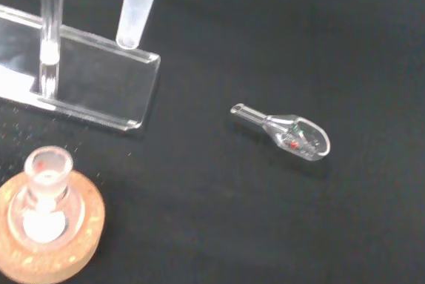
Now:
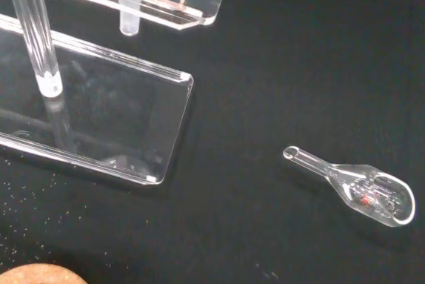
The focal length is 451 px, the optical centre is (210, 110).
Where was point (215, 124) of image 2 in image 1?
[178, 92]
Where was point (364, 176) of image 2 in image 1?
[291, 123]
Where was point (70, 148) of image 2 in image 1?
[66, 102]
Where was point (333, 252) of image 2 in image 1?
[273, 178]
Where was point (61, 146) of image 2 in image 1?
[58, 100]
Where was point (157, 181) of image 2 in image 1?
[136, 124]
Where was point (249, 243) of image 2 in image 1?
[209, 171]
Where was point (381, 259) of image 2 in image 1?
[309, 183]
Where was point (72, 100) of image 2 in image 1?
[65, 69]
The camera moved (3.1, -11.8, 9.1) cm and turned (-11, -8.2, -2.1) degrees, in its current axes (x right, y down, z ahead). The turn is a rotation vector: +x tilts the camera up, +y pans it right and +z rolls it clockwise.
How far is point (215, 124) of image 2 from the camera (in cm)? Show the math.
In image 1: (178, 92)
Lens distortion: small
Without the rotation = (178, 92) rotated by (11, 8.2, 2.1) degrees = (245, 3)
Disparity in y = 3 - 124 = -121 px
Pixels from centre = 3 - 110 = -107 px
Depth = (focal length * move down - pixels from centre * move ahead) / disparity = (451 * (-11.8) - (-107) * 9.1) / (-121) = (-5321.8 - (-973.7)) / (-121) = -4348.1 / (-121) = 35.9 cm
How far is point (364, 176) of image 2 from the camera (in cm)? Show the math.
In image 1: (291, 123)
Lens distortion: small
Without the rotation = (291, 123) rotated by (11, 8.2, 2.1) degrees = (363, 39)
Disparity in y = 39 - 176 = -137 px
Pixels from centre = 39 - 110 = -71 px
Depth = (focal length * move down - pixels from centre * move ahead) / disparity = (451 * (-11.8) - (-71) * 9.1) / (-137) = (-5321.8 - (-646.1)) / (-137) = -4675.7 / (-137) = 34.1 cm
